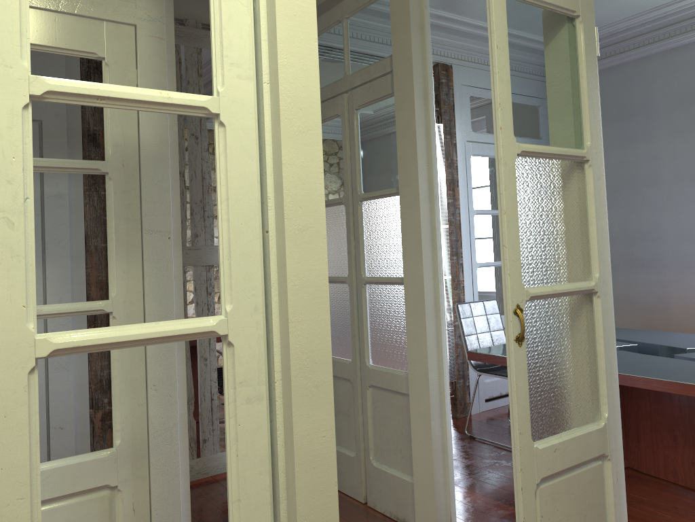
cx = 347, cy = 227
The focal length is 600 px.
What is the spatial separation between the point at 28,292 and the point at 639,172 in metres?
4.91

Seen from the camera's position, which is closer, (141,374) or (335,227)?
(141,374)

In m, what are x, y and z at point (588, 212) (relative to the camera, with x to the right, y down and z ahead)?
(0.80, -0.05, 1.98)

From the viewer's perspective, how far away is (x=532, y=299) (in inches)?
70.6

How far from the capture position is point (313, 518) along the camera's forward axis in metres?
1.22

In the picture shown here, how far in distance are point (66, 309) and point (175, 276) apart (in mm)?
343

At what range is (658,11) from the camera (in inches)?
176

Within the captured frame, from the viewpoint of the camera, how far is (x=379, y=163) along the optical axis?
302 centimetres

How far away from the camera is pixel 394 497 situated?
115 inches

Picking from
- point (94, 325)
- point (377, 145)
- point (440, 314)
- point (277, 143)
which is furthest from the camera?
point (94, 325)

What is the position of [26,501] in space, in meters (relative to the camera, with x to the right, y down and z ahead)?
(-0.52, 0.44, 0.96)

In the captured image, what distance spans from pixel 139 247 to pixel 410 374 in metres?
1.35

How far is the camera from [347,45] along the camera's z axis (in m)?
3.23

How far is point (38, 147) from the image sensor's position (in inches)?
124

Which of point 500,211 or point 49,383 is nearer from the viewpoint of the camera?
point 500,211

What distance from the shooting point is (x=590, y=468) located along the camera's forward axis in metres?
1.90

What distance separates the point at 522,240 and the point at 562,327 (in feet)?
1.06

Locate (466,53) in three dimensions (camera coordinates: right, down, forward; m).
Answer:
(0.98, -1.43, 4.93)

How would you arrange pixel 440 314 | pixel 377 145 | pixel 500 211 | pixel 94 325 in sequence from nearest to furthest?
pixel 500 211 → pixel 440 314 → pixel 377 145 → pixel 94 325

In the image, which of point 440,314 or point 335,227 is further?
point 335,227

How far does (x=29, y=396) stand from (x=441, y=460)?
6.59 feet

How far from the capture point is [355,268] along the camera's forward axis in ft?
10.5

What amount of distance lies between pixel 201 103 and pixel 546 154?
1.13 meters
